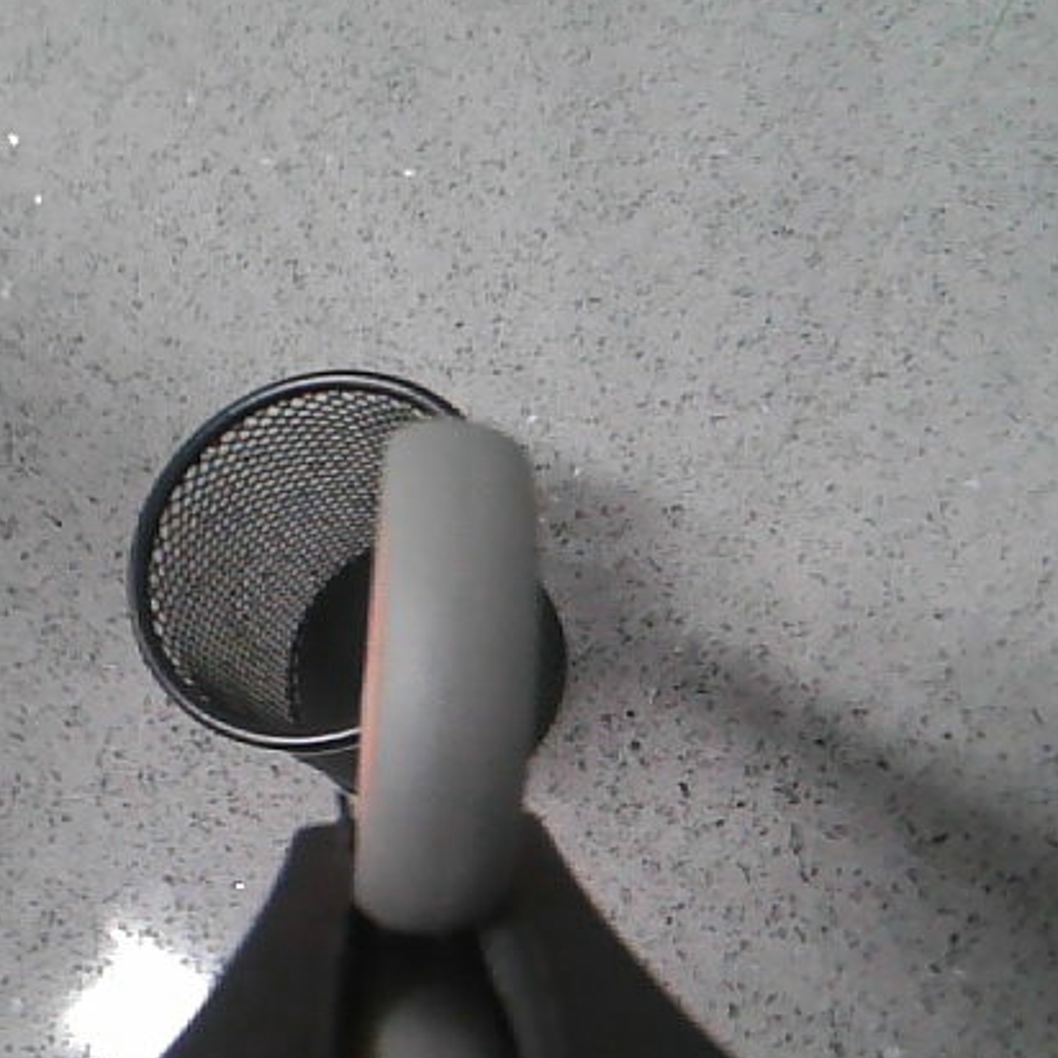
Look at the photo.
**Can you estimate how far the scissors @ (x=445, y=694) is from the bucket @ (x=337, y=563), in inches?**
11.4 inches.

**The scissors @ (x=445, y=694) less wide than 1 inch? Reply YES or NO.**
YES.

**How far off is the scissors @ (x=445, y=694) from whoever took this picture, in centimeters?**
8.4 centimeters.

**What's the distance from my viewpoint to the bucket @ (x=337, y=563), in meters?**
0.372 meters.

